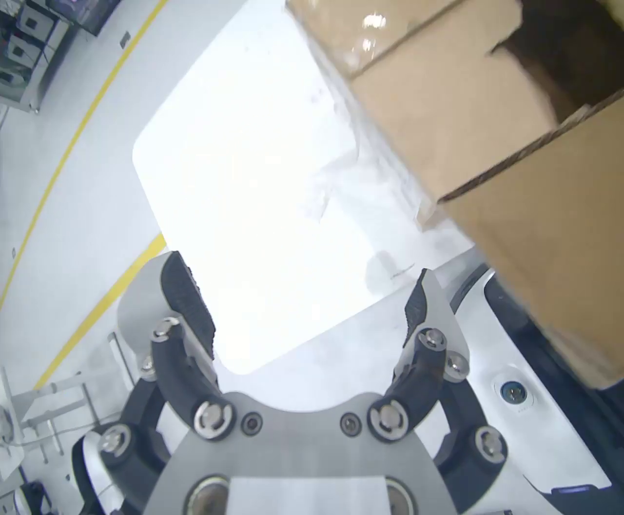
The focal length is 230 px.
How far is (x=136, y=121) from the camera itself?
144.8 centimetres

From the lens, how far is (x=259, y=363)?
400 mm

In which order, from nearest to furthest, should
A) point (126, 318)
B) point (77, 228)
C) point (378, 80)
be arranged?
point (126, 318) → point (378, 80) → point (77, 228)

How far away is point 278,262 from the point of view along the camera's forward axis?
0.386m

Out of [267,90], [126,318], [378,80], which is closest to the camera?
[126,318]

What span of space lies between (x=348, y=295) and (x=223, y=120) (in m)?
0.392

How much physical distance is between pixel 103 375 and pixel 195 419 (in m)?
2.313

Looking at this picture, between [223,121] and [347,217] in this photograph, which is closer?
[347,217]

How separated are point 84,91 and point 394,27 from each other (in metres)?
2.708

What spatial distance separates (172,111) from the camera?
1.592 ft

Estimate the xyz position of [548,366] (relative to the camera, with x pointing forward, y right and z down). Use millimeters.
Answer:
(500, 576, 254)

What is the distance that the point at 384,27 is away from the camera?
0.164 meters

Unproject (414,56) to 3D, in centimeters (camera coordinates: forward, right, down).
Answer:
(15.7, 7.9, -14.4)

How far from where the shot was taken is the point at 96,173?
163.4cm

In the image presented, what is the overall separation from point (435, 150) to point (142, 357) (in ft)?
0.652

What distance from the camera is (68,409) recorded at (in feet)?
5.173

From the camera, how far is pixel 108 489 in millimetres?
1106

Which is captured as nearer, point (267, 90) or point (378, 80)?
point (378, 80)

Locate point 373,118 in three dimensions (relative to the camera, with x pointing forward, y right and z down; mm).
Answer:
(174, 52, -107)

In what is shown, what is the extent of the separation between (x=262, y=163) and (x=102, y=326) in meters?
1.989

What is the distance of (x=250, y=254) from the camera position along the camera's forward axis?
0.406m

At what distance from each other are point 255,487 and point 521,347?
2.197 ft
